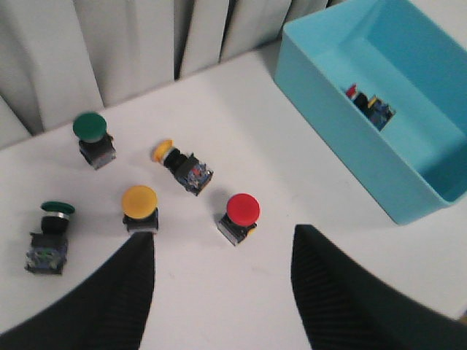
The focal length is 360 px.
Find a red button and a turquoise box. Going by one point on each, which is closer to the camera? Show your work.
Red button: at (242, 205), depth ≈ 39.8 cm
Turquoise box: at (380, 45), depth ≈ 65.1 cm
Depths: 39.8 < 65.1
Closer to the camera: red button
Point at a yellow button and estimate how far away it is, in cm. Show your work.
Location: (140, 198)
Opposite edges: (121, 202), (157, 202)
Span in pixels = 157 − 121 = 36 px
Physical span ≈ 3.7 cm
Distance from the camera = focal length × physical span ÷ span in pixels = 360 × 3.7 ÷ 36 = 37.0 cm
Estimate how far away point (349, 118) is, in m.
0.47
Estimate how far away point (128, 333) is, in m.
0.09
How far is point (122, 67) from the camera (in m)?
0.47
